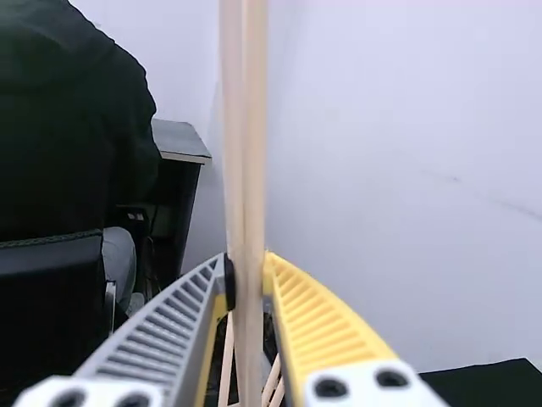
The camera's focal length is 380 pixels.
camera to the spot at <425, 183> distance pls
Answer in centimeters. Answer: I'd say 78.5 cm.
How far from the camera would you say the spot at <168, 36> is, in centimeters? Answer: The depth is 123.6 cm.
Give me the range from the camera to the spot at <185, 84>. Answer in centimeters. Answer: Close to 129.5 cm.
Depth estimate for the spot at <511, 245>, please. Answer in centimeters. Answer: Depth: 64.2 cm.
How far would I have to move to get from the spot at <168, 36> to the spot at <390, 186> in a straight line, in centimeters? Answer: It's about 85.1 cm.
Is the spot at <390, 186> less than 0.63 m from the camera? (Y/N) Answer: N.
